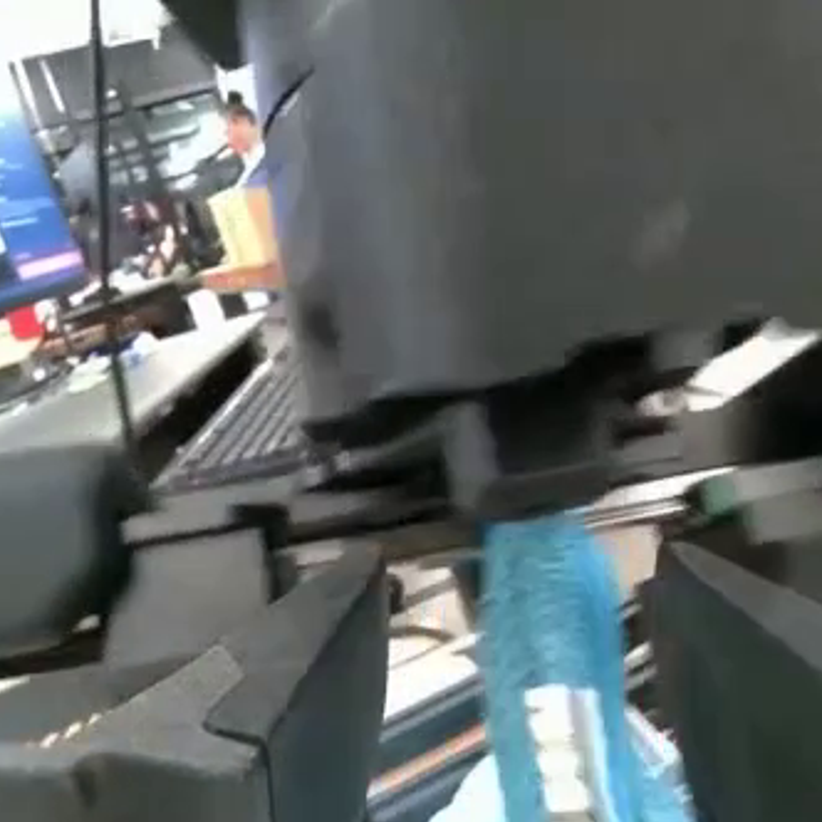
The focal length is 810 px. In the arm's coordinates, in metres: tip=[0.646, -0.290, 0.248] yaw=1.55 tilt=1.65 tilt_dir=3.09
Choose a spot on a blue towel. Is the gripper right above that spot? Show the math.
Blue towel: at (553, 592)
Going straight down, the gripper lands at: (527, 593)
Offset right in the image: about 0.003 m
Offset up in the image: about 0.000 m
Image right, in the arm's axes = (cos(yaw), sin(yaw)) = (cos(1.55), sin(1.55)) = (0.021, 1.000)
Image up, in the arm's axes = (-sin(yaw), cos(yaw)) = (-1.000, 0.021)
Move = offset right * image right + offset up * image up = 0.003 * (0.021, 1.000) + 0.000 * (-1.000, 0.021) = (0.000, 0.003) m
New position = tip + move = (0.646, -0.290) + (0.000, 0.003) = (0.646, -0.287) m
Length of the move = sqrt(0.000^2 + 0.003^2) = 0.003 m
Lined up (within 0.02 m)? 0.003 < 0.02, so yes
